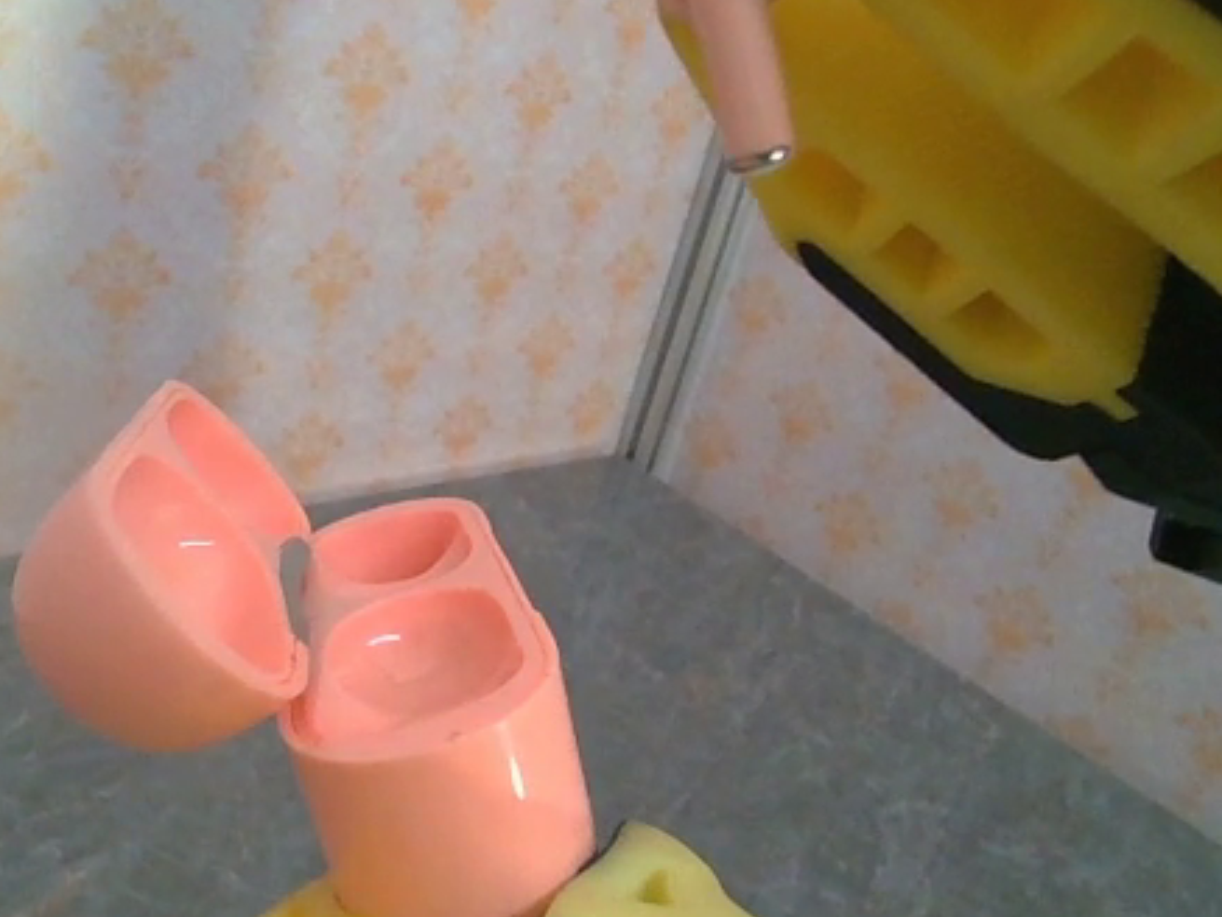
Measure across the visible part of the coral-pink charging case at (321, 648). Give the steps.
True size ≈ 4.5 cm
Opposite edges: (94, 466), (585, 859)
Size in the image = √((585 − 94)² + (859 − 466)²) = 629 px
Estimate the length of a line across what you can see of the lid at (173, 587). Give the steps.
True size ≈ 2.0 cm
Opposite edges: (69, 493), (292, 696)
Size in the image = √((292 − 69)² + (696 − 493)²) = 302 px
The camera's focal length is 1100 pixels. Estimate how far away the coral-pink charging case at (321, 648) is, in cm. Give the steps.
Distance from the camera = focal length × true size ÷ size in the image = 1100 × 4.5 ÷ 629 = 7.9 cm
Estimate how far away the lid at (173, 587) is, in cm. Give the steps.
Distance from the camera = focal length × true size ÷ size in the image = 1100 × 2.0 ÷ 302 = 7.3 cm
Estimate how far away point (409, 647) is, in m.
0.085
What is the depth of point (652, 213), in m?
0.872
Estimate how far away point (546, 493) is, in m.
0.863
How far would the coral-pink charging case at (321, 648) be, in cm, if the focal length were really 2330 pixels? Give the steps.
Distance from the camera = focal length × true size ÷ size in the image = 2330 × 4.5 ÷ 629 = 16.7 cm
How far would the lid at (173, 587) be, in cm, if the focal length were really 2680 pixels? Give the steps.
Distance from the camera = focal length × true size ÷ size in the image = 2680 × 2.0 ÷ 302 = 17.7 cm
